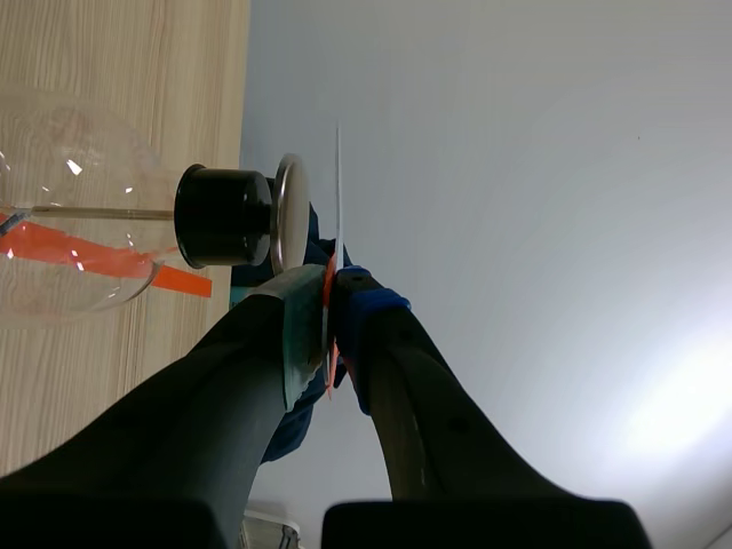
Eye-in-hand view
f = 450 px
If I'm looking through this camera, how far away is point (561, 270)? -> 113.9 cm.
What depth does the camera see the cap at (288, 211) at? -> 16.6 cm.
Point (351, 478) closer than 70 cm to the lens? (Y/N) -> N.
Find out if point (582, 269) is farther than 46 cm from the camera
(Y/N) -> Y.
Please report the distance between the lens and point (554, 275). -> 114.7 cm.
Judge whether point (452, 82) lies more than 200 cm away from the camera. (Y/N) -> N.
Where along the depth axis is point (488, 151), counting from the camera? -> 98.3 cm.
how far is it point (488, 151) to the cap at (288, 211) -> 89.9 cm.
